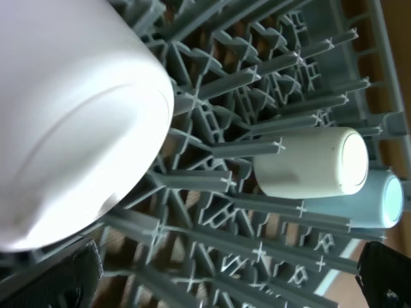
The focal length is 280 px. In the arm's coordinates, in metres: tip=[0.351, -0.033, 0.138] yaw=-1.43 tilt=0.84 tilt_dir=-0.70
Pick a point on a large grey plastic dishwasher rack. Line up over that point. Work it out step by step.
Large grey plastic dishwasher rack: at (242, 214)
Where the gripper would land: (154, 229)
Gap right in the image ≈ 0.125 m
Gap up in the image ≈ -0.010 m (as if seen from straight overhead; perspective puts the point's pixel above the landing spot)
Image right, in the arm's axes = (cos(yaw), sin(yaw)) = (cos(-1.43), sin(-1.43)) = (0.140, -0.990)
Image up, in the arm's axes = (-sin(yaw), cos(yaw)) = (0.990, 0.140)
Move = gap right × image right + gap up × image up = 0.125 × (0.140, -0.990) + (-0.010) × (0.990, 0.140) = (0.008, -0.125) m
New position = tip + move = (0.351, -0.033) + (0.008, -0.125) = (0.359, -0.158) m
Distance to move = √(0.008² + (-0.125)²) = 0.125 m
Lined up before the move (within 0.02 m)? 0.125 ≥ 0.02, so no
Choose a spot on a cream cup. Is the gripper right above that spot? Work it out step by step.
Cream cup: at (310, 173)
Where the gripper would land: (154, 229)
Gap right in the image ≈ 0.142 m
Gap up in the image ≈ 0.030 m
Image right, in the arm's axes = (cos(yaw), sin(yaw)) = (cos(-1.43), sin(-1.43)) = (0.140, -0.990)
Image up, in the arm's axes = (-sin(yaw), cos(yaw)) = (0.990, 0.140)
Move = gap right × image right + gap up × image up = 0.142 × (0.140, -0.990) + 0.030 × (0.990, 0.140) = (0.050, -0.136) m
New position = tip + move = (0.351, -0.033) + (0.050, -0.136) = (0.401, -0.169) m
Distance to move = √(0.050² + (-0.136)²) = 0.145 m
Lined up (within 0.02 m)? 0.145 ≥ 0.02, so no
